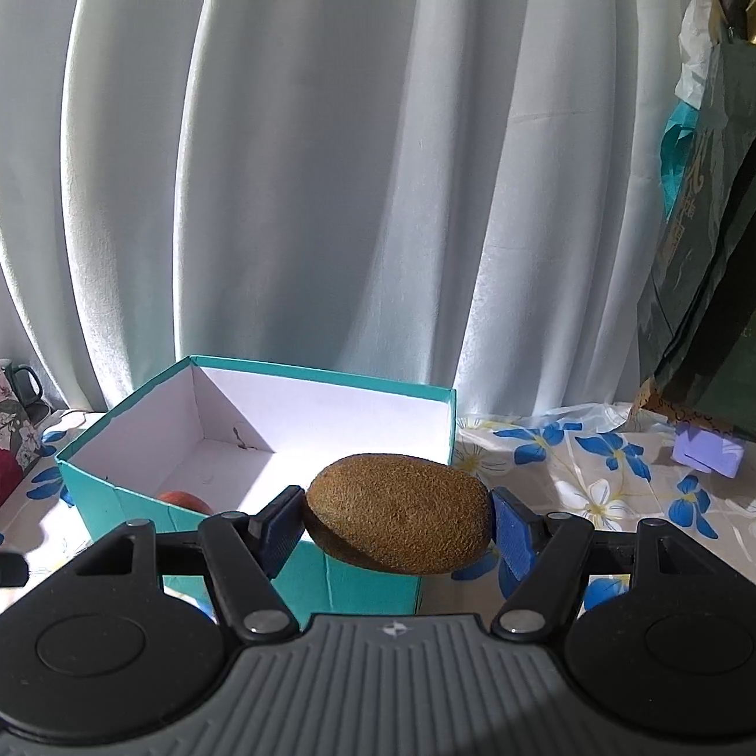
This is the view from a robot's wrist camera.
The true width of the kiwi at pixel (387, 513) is 0.037 metres.
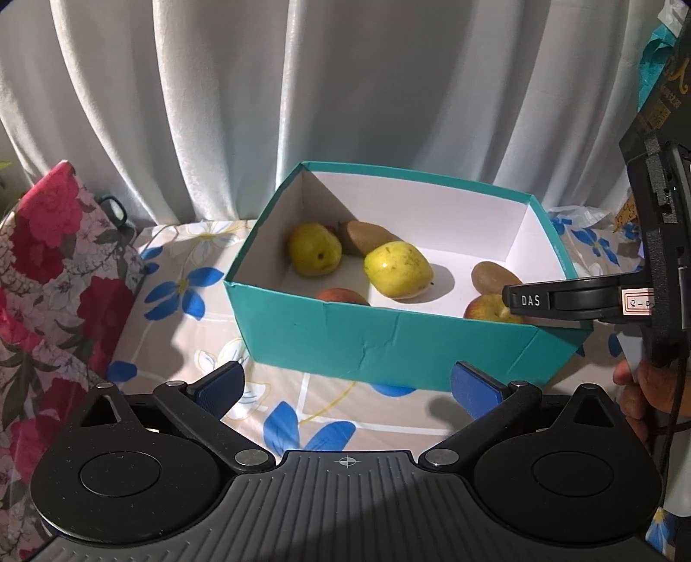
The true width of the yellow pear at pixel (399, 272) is 0.062 metres.
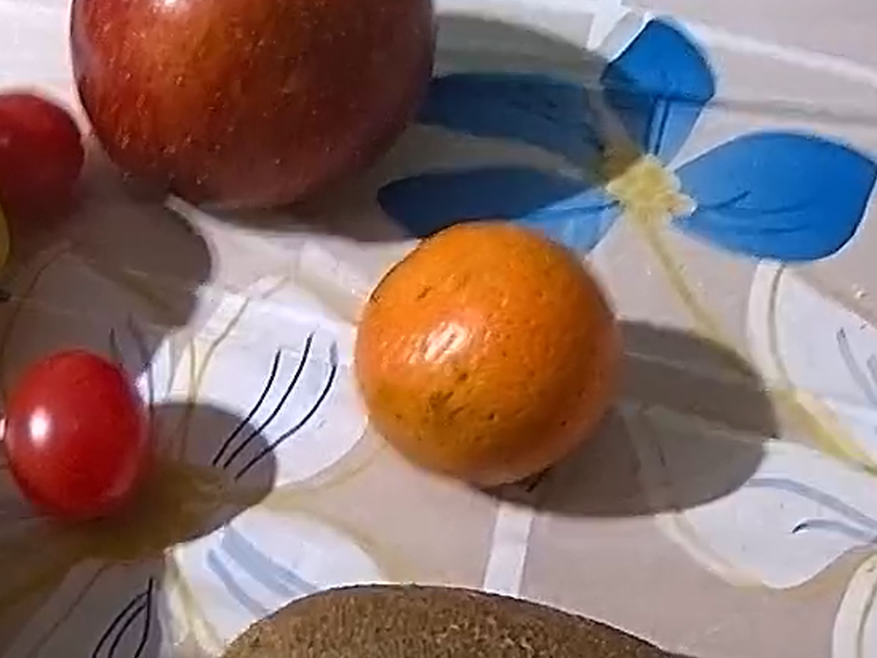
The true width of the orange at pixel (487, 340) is 0.040 metres.
